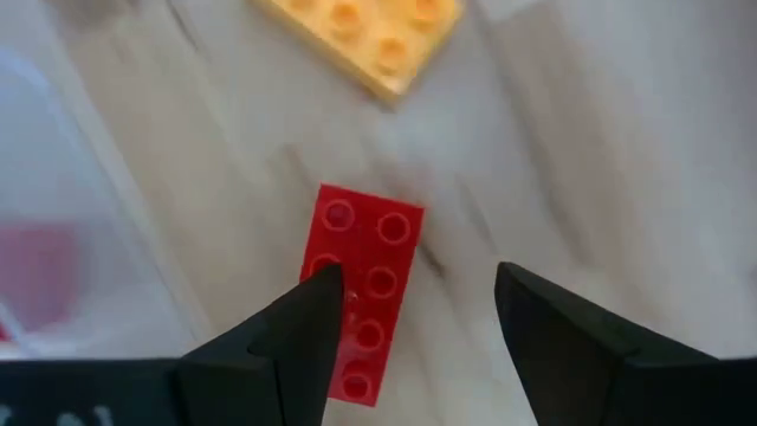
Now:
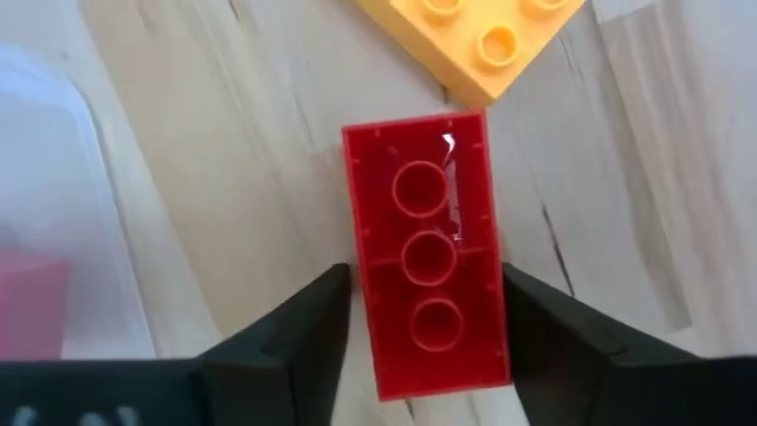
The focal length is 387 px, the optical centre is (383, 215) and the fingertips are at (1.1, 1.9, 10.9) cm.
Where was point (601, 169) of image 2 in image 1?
[505, 144]
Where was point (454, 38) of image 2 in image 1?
[360, 50]
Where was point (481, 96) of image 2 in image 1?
[390, 94]
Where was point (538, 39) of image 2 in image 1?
[422, 46]
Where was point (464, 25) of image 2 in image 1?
[365, 39]
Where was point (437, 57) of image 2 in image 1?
[351, 66]
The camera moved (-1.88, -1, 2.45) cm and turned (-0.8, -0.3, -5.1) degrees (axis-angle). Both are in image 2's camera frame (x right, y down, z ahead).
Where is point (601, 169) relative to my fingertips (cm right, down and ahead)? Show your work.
In image 1: (505, 144)
Lens distortion: small
With the camera's turn undone = (505, 144) rotated by (0.8, 0.3, 5.1) degrees = (514, 150)
Shift in x = 514 - 601 = -87 px
Pixels from centre = 514 - 383 = 131 px
Depth = (focal length · move right - pixels from centre · move ahead) / shift = (387 · (-1.88) - 131 · 2.45) / (-87) = (-727.56 - 320.95) / (-87) = -1048.51 / (-87) = 12.1 cm
Right of the camera = (x - centre x) · depth / focal length = (601 - 383) · 12.1 / 387 = 6.8 cm
Down from the camera = (y - centre y) · depth / focal length = (169 - 215) · 12.1 / 387 = -1.4 cm
From the fingertips = (right, down, depth) - fingertips = (6.8, -1.4, 12.1) - (1.1, 1.9, 10.9) = (5.7, -3.3, 1.2) cm
Would closing now pinch that exact spot? no
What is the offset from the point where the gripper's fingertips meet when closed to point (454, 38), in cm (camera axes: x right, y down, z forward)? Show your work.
In image 1: (360, 50)
Lens distortion: small
With the camera's turn undone = (360, 50) rotated by (0.8, 0.3, 5.1) degrees = (377, 42)
Shift in x = 377 - 454 = -77 px
Pixels from centre = 377 - 383 = -6 px
Depth = (focal length · move right - pixels from centre · move ahead) / shift = (387 · (-1.88) - (-6) · 2.45) / (-77) = (-727.56 - (-14.7)) / (-77) = -712.86 / (-77) = 9.3 cm
Right of the camera = (x - centre x) · depth / focal length = (454 - 383) · 9.3 / 387 = 1.7 cm
Down from the camera = (y - centre y) · depth / focal length = (38 - 215) · 9.3 / 387 = -4.3 cm
From the fingertips = (right, down, depth) - fingertips = (1.7, -4.3, 9.3) - (1.1, 1.9, 10.9) = (0.6, -6.2, -1.6) cm
Would closing now pinch that exact spot? no
